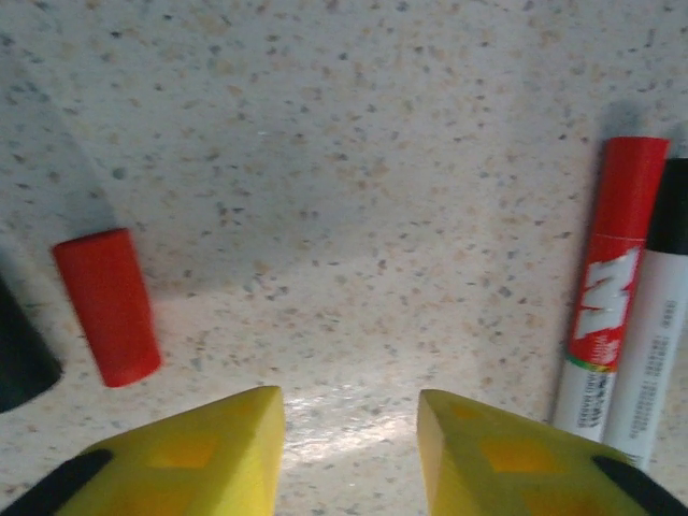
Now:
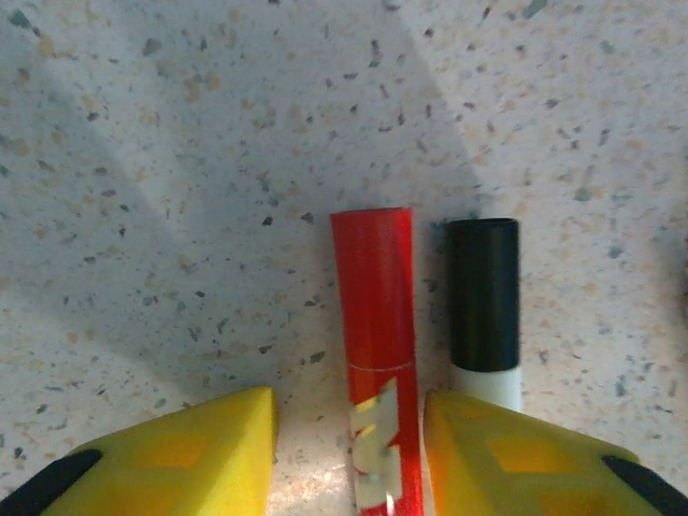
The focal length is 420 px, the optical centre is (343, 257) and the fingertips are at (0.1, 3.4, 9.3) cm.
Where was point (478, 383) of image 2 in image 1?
[663, 261]
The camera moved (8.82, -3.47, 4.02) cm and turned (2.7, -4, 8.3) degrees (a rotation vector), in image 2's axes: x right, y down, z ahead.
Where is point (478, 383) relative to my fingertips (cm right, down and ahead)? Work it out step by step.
Same point in image 1: (663, 261)
Lens distortion: small
Corrected for the turn = (663, 261) rotated by (-2.7, 4, -8.3) degrees = (710, 230)
Disparity in x = 710 − 478 = 232 px
Pixels from centre = 710 − 343 = 367 px
Depth = (focal length × move right − pixels from centre × move ahead) ÷ disparity = (420 × 8.82 − 367 × 4.02) ÷ 232 = (3704.4 − 1475.34) ÷ 232 = 2229.06 ÷ 232 = 9.6 cm
Right of the camera = (x − centre x) × depth ÷ focal length = (478 − 343) × 9.6 ÷ 420 = 3.1 cm
Down from the camera = (y − centre y) × depth ÷ focal length = (383 − 257) × 9.6 ÷ 420 = 2.9 cm
From the fingertips = (right, down, depth) − fingertips = (3.1, 2.9, 9.6) − (0.1, 3.4, 9.3) = (3.0, -0.5, 0.3) cm
Would closing now pinch that exact spot? maybe
